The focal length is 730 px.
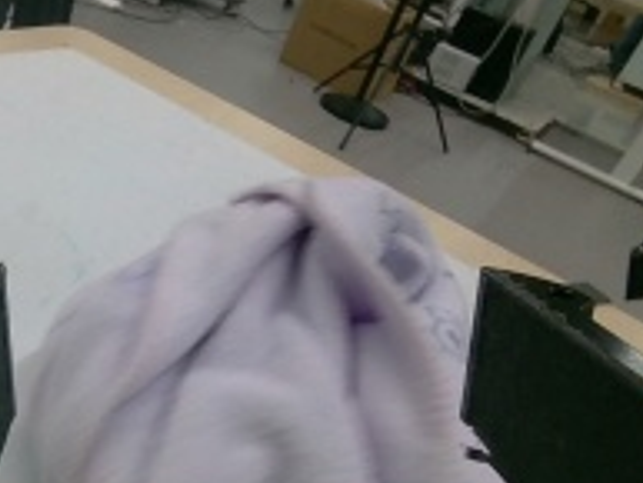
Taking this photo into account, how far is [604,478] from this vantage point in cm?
8.0

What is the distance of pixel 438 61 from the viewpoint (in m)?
3.338

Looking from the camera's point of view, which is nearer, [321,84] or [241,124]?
[241,124]

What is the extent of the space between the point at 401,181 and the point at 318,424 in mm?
2250

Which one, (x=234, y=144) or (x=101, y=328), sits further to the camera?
(x=234, y=144)

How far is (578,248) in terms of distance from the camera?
246.0 cm

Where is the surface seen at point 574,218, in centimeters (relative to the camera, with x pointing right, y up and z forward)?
(84.0, 7.5, 270.6)

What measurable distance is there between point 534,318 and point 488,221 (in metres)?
2.327

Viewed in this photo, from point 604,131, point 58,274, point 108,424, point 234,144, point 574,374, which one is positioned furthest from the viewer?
point 604,131

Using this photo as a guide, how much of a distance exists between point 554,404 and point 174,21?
3.141 metres

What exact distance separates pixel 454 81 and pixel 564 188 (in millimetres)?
706

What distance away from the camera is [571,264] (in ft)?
7.573

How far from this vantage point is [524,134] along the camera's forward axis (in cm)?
329.5

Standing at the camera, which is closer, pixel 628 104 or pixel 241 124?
pixel 241 124

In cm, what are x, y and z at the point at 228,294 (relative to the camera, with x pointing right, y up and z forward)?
(-2.5, -1.4, 18.9)

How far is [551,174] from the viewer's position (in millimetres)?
3049

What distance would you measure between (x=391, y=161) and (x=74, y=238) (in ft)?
7.347

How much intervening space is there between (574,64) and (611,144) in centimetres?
114.9

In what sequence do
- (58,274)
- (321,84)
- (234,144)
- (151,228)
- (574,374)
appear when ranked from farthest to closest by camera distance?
1. (321,84)
2. (234,144)
3. (151,228)
4. (58,274)
5. (574,374)

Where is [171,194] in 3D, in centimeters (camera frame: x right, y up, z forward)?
(-8.0, 2.5, 38.0)

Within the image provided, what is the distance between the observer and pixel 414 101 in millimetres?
3264

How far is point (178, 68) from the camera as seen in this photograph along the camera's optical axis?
254.9 cm

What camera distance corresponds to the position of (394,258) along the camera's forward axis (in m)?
0.232
